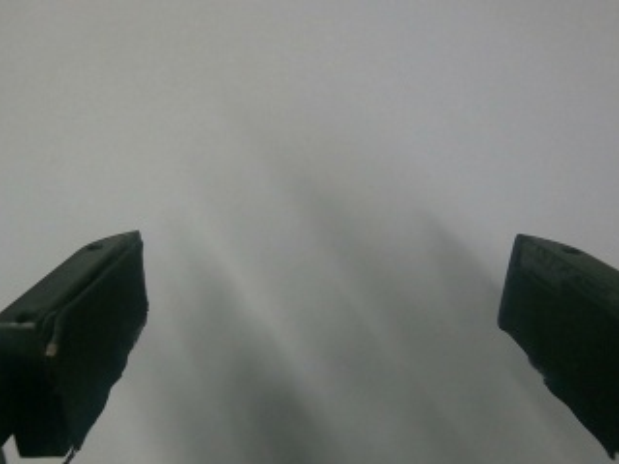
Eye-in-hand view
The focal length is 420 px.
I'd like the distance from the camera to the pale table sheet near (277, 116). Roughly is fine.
17 cm
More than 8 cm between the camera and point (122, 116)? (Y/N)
Y
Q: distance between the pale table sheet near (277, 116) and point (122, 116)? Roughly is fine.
6 cm
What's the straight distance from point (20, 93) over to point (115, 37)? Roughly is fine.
5 cm
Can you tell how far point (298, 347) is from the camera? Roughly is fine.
13 cm
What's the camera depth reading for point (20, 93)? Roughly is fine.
17 cm
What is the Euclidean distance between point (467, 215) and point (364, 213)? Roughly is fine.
4 cm
